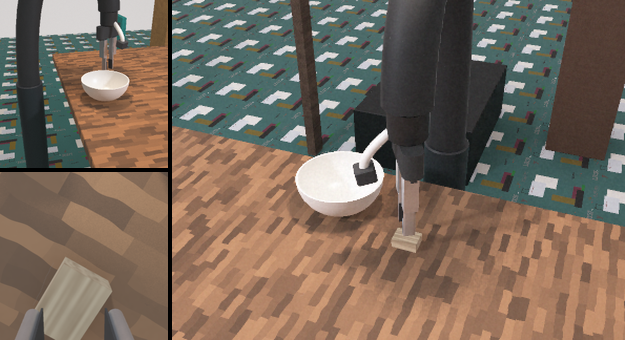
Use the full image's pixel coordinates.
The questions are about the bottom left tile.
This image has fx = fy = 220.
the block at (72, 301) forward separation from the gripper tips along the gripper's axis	17 millimeters.
